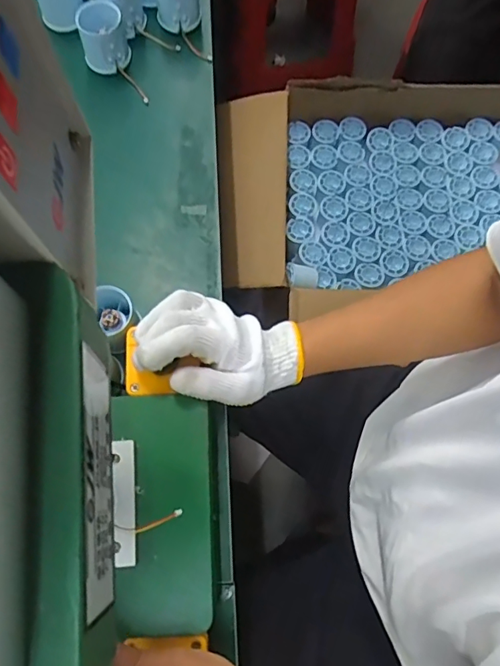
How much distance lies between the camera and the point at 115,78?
62.8 cm

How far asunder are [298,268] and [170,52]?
16.49 inches

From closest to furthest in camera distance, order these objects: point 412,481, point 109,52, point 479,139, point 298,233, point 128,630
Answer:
point 128,630, point 412,481, point 109,52, point 298,233, point 479,139

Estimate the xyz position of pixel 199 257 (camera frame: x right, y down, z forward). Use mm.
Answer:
(-56, -82, 546)

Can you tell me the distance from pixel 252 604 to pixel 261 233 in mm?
623

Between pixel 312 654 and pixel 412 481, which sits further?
pixel 312 654

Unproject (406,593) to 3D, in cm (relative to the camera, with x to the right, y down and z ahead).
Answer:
(14.1, 23.5, 42.7)

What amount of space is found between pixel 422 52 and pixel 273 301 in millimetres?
858

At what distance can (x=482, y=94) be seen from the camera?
103.4 centimetres

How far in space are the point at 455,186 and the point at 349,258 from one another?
28.7cm

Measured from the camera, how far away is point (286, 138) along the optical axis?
41.13 inches

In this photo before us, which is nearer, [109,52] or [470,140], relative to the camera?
[109,52]

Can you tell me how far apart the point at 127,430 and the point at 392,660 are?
0.41 meters

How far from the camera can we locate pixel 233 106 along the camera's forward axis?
101.0 cm

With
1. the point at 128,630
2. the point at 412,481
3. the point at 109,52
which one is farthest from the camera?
the point at 109,52

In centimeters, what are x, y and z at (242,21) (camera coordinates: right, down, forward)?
(-2.2, -87.3, 145.5)

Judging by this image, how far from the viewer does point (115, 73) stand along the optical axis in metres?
0.63

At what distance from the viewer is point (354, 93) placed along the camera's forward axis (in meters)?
1.03

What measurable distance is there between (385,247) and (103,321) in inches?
26.32

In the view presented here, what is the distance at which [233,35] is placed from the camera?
1.50 metres

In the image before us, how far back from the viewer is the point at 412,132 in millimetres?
1099

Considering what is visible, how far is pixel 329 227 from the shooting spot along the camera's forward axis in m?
1.00

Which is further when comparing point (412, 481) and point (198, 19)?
point (198, 19)
